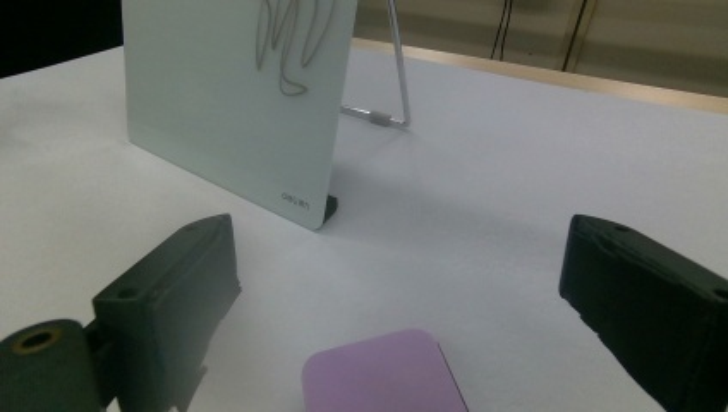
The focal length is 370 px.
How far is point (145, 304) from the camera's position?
5.9 cm

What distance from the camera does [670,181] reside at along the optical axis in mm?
256

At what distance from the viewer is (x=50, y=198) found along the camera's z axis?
257 mm

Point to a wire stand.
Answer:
(402,86)

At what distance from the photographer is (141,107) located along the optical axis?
0.967 feet

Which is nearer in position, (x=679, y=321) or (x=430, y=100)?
(x=679, y=321)

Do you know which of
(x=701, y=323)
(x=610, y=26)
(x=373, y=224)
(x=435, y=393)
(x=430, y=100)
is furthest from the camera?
(x=610, y=26)

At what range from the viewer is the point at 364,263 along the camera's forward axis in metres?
0.203

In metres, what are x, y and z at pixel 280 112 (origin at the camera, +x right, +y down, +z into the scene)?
(-0.048, -0.054, 0.217)

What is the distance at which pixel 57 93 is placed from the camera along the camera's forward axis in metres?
0.411

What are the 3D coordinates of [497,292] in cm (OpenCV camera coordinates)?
(6.7, 4.4, 18.7)

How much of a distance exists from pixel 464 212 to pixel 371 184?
0.066 meters

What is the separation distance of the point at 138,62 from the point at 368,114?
0.187 metres

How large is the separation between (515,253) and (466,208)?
4.4 centimetres

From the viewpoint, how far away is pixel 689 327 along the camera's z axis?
2.44 inches

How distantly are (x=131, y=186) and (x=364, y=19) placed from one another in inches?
59.02

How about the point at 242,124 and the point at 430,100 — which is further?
the point at 430,100

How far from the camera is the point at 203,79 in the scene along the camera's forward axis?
0.809 ft
